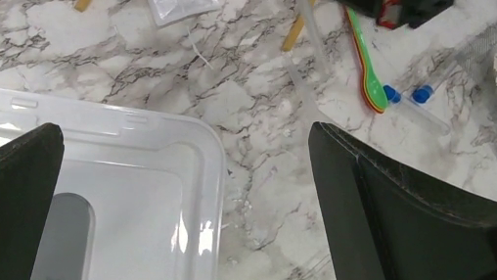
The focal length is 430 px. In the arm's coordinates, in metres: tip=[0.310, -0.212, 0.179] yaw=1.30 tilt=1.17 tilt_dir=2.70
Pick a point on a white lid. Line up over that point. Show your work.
White lid: at (142, 167)
Where the gripper would land: (115, 162)
Error right in the image: about 0.019 m
Error up in the image: about -0.003 m
Image right, in the arm's axes = (cos(yaw), sin(yaw)) = (cos(1.30), sin(1.30)) = (0.267, 0.964)
Image up, in the arm's axes = (-sin(yaw), cos(yaw)) = (-0.964, 0.267)
Move = error right * image right + error up * image up = 0.019 * (0.267, 0.964) + (-0.003) * (-0.964, 0.267) = (0.008, 0.018) m
New position = tip + move = (0.310, -0.212) + (0.008, 0.018) = (0.318, -0.194) m
Distance to move = sqrt(0.008^2 + 0.018^2) = 0.01970 m
Lined up already (within 0.02 m)? 0.01970 < 0.02, so yes
